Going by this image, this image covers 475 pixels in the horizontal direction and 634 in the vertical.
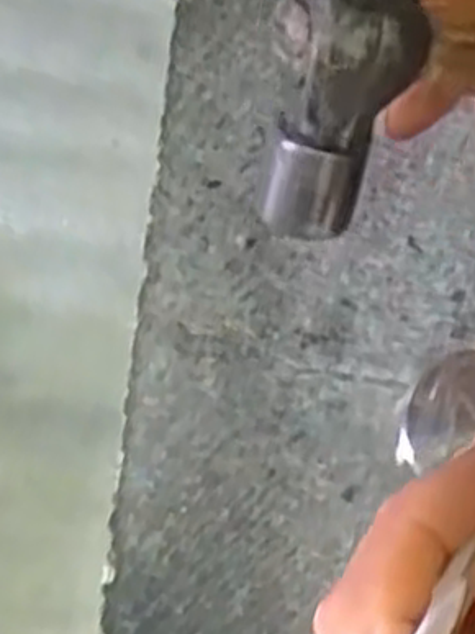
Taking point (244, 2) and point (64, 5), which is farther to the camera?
point (64, 5)

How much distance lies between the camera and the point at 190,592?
0.246 m

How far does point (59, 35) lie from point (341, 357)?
14.9 centimetres

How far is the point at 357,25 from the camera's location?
0.582ft

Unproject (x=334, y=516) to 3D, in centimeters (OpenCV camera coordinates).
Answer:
(2.2, 4.5, 24.8)

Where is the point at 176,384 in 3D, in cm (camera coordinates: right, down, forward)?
(-1.4, 1.5, 25.7)

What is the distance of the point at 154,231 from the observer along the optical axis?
26.6 centimetres

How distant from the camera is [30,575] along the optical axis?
302 millimetres

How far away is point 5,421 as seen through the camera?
31.4cm

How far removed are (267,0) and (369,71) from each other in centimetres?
10.4

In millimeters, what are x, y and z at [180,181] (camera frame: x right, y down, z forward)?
(-13, -33, 269)

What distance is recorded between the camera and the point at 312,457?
0.825ft

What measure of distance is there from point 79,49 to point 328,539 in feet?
0.569

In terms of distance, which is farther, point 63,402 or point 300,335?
point 63,402

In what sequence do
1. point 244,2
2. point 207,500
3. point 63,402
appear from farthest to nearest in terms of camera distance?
point 63,402 > point 244,2 > point 207,500

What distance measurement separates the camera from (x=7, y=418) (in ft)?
1.031

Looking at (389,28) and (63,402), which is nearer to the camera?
(389,28)

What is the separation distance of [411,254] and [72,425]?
10.9cm

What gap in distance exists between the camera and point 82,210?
1.067 ft

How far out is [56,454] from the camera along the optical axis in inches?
12.20

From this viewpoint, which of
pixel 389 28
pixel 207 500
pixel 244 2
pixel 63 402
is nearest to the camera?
pixel 389 28

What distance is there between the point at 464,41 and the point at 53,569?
0.182 m

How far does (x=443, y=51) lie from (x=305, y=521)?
4.32 inches
